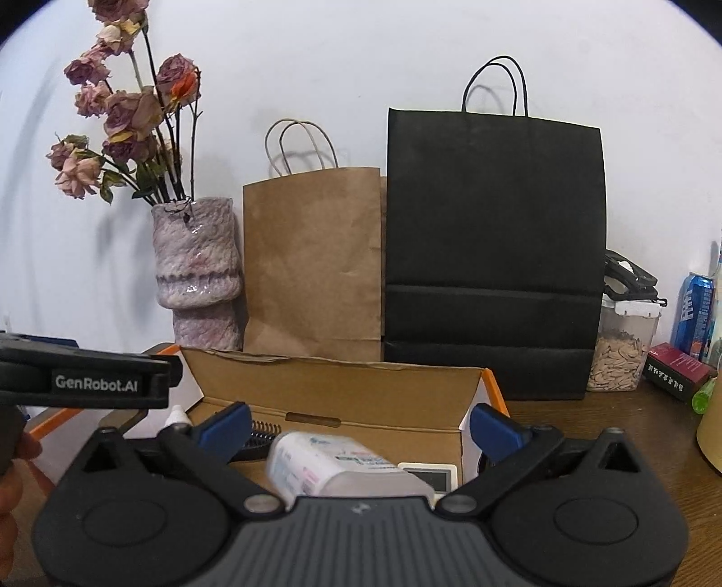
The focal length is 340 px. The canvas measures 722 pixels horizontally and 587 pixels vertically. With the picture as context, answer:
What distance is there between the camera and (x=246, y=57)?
15.68 inches

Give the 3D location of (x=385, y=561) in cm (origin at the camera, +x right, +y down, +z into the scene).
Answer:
(0.3, 3.6, 4.2)

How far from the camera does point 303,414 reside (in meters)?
0.332

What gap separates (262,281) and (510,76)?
0.453m

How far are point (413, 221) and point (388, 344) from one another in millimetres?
138

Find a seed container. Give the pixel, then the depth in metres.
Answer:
(622,347), 0.326 metres

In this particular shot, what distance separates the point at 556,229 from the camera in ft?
0.992

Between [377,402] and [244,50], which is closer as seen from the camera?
[377,402]

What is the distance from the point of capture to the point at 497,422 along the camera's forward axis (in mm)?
107

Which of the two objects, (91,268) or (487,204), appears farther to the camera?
(91,268)

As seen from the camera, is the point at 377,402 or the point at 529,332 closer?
the point at 377,402

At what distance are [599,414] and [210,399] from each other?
44.9cm

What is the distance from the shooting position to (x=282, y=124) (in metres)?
0.428

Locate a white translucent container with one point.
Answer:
[329, 465]

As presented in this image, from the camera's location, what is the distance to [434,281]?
348 millimetres

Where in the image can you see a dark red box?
(677, 370)

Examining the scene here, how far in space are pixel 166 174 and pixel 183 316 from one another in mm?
209

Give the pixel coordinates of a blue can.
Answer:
(695, 311)

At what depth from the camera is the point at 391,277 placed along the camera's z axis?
355 mm

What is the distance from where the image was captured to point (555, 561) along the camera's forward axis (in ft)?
0.118

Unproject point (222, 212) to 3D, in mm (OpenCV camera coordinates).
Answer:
(-190, -155, 410)
